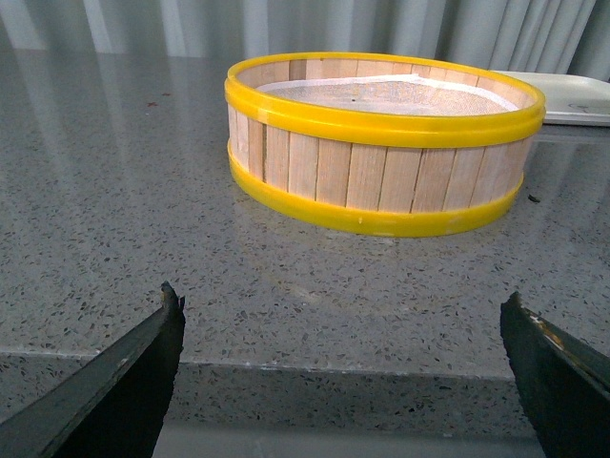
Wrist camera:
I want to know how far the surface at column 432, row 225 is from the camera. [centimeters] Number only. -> 21.0
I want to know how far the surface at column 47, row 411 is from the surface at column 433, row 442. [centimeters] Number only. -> 14.0
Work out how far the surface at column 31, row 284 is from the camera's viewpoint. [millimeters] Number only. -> 168
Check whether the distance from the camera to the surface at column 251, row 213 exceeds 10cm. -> Yes
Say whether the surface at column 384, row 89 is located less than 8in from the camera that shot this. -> No
